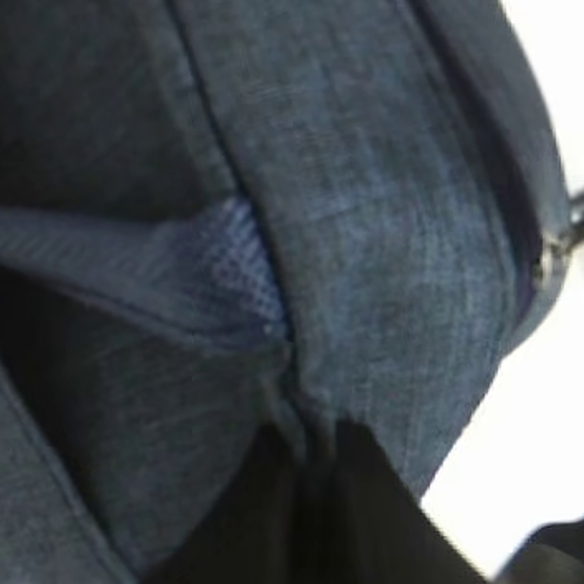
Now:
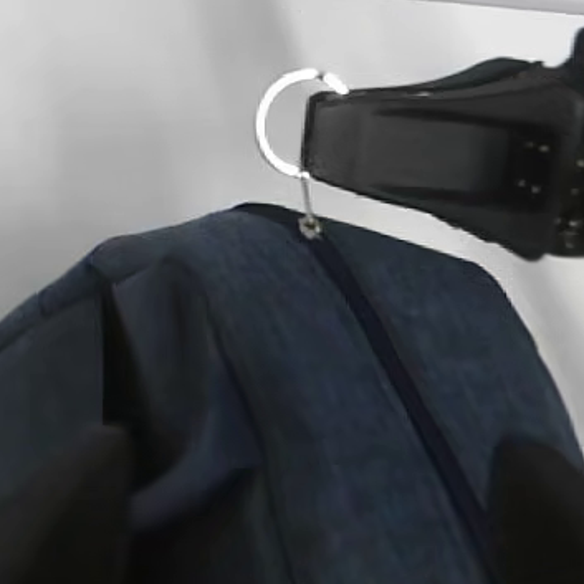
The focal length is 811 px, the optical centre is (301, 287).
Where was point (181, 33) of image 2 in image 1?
out of view
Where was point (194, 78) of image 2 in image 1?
out of view
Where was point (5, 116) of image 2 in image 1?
out of view
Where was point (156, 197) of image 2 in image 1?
out of view
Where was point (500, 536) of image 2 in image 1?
on the gripper
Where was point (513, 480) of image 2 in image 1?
on the gripper
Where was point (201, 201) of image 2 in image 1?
out of view
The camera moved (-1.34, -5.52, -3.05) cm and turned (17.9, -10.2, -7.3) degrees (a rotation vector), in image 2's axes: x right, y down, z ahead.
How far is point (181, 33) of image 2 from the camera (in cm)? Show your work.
Match in image 1: out of view, so can't triangulate
Depth by eye ≈ 43.3 cm
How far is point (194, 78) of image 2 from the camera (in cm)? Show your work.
Match in image 1: out of view, so can't triangulate
Depth by eye ≈ 42.8 cm
